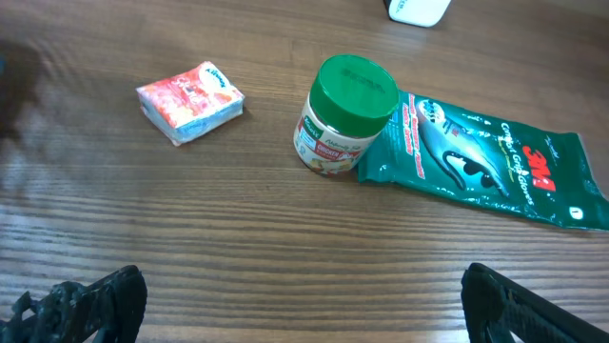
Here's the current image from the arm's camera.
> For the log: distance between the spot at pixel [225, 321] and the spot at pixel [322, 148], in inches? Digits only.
5.7
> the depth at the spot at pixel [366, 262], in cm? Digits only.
25.2
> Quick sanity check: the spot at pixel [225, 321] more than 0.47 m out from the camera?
no
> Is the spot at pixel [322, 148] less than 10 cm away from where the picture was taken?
no
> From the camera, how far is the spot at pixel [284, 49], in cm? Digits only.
36.1
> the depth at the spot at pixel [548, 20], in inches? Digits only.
24.1
